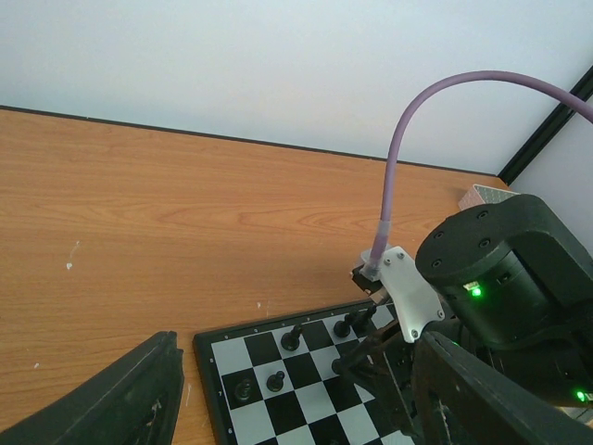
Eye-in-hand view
Q1. Give the depth of the small black pawn at [343, 326] relative to the camera. Roughly is fine.
A1. 0.40m

Q2. I want to touch the board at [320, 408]. How should I move, in my own frame? Roughly is fine.
A2. right 0.02m / down 0.23m / forward 0.16m

Q3. Is the small black pawn at [343, 326] left or right of the gripper, and by how much? Roughly is fine.
A3. right 0.05m

